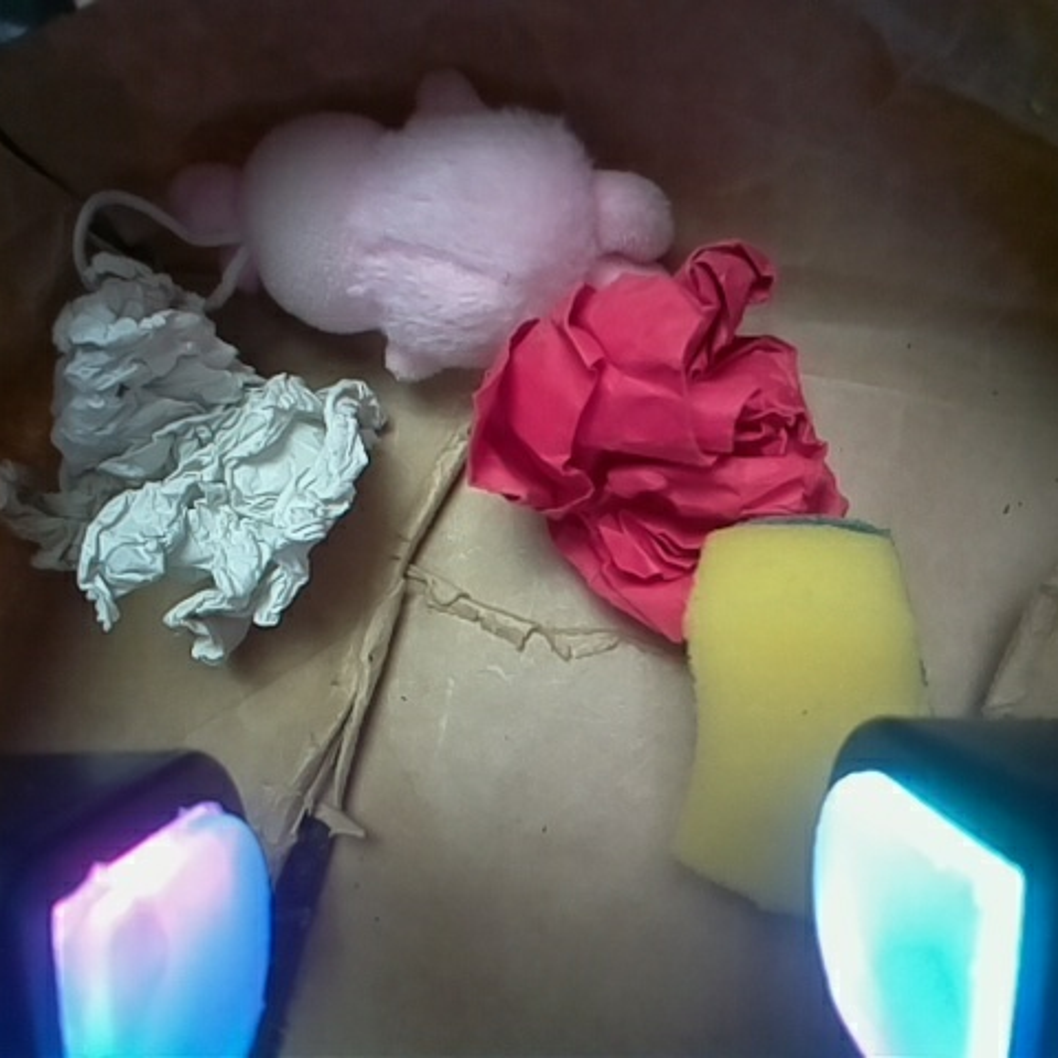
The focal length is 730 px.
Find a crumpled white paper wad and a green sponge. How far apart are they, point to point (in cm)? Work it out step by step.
Crumpled white paper wad: at (199, 470), depth: about 12.5 cm
Green sponge: at (794, 682), depth: about 9.3 cm
Offset in the image plane: about 9.5 cm
Depth offset = 12.5 - 9.3 = 3.2 cm
Straight-line distance = sqrt(offset in the image plane^2 + depth offset^2) = sqrt(9.5^2 + 3.2^2) = 10.0 cm
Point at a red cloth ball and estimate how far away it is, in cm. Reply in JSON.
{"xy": [657, 433], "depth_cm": 10.2}
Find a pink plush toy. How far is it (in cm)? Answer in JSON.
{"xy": [426, 223], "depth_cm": 11.7}
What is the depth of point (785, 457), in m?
0.107
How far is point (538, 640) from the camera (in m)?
0.139
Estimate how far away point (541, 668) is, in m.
0.138
